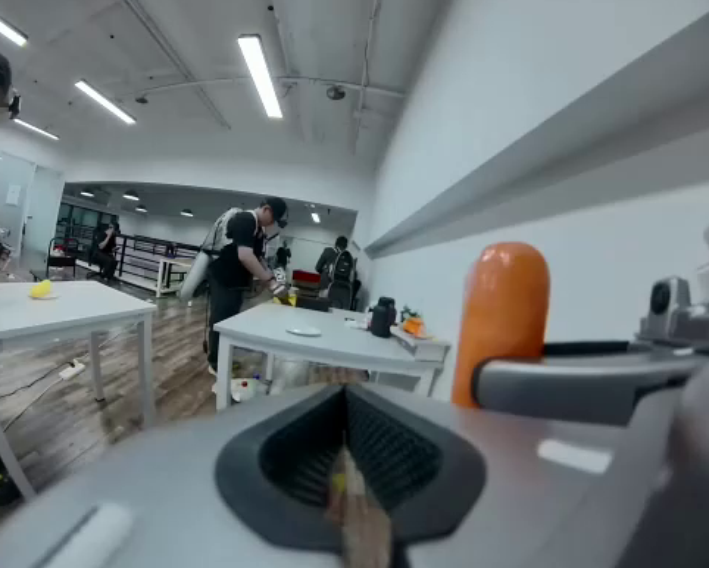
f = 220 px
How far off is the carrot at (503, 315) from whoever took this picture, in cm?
Along the camera's viewing axis, the carrot at (503, 315) is 9.3 cm out.
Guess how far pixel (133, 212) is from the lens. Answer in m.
The range from the camera to pixel (133, 212) is 4.121 m.
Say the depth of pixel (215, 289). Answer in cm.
Pixel (215, 289) has a depth from the camera of 155.6 cm.
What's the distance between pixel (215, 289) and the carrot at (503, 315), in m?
Going straight from pixel (215, 289) to the carrot at (503, 315) covers 1.869 m.
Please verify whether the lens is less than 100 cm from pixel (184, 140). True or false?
False
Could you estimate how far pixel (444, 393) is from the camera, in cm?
Pixel (444, 393) lies at roughly 90.4 cm from the camera.
